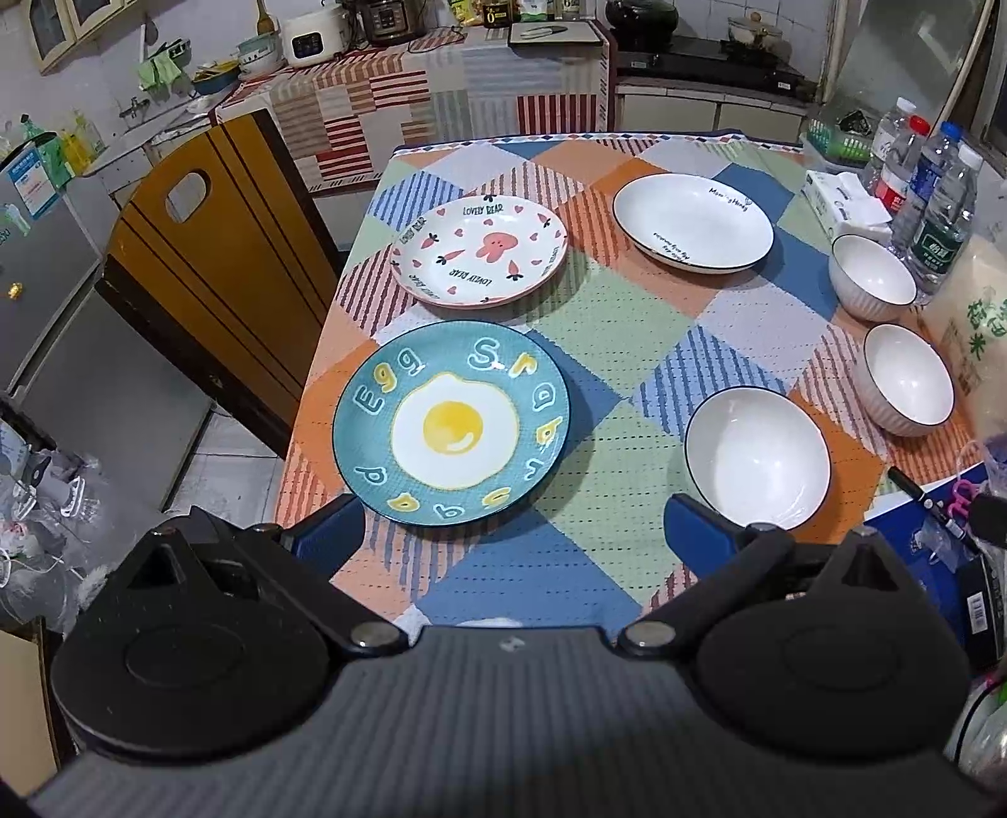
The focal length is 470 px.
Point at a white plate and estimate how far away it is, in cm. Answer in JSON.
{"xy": [473, 251], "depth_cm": 55.2}
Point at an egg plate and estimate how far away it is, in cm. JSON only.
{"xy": [452, 421], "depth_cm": 41.8}
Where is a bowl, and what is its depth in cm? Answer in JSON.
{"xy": [756, 455], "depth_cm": 35.5}
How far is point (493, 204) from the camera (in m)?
0.57
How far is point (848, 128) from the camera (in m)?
0.58
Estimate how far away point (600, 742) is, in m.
0.04
